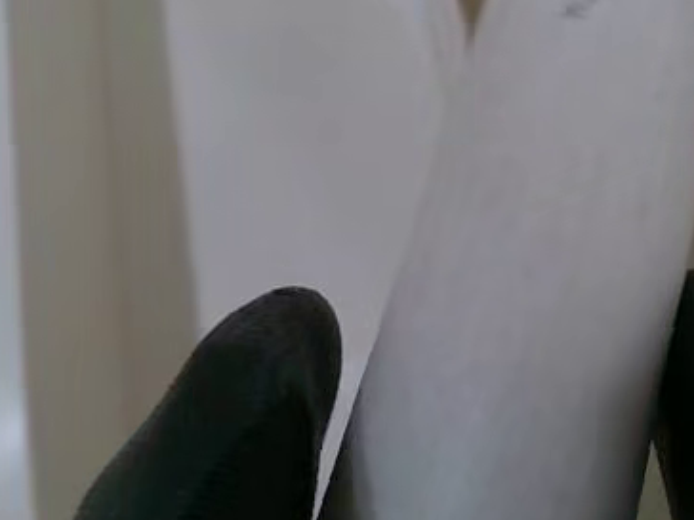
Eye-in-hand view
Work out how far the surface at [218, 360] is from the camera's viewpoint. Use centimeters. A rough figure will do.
8 centimeters
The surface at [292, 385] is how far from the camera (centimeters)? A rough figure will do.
7 centimeters
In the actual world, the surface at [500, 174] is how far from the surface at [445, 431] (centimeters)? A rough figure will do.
3 centimeters
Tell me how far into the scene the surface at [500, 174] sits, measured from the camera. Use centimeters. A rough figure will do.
8 centimeters
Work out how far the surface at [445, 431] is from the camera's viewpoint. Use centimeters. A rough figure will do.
7 centimeters
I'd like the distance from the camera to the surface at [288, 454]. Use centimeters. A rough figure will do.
7 centimeters
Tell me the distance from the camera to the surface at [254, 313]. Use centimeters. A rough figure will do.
8 centimeters
